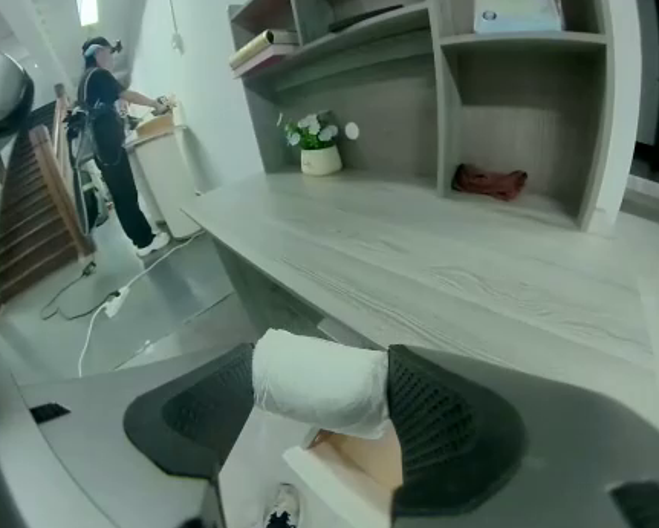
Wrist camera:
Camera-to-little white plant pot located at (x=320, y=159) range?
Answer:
58.7 cm
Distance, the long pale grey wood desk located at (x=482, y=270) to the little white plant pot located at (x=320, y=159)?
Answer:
50.2 cm
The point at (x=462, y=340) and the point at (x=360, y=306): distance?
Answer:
9.7 cm
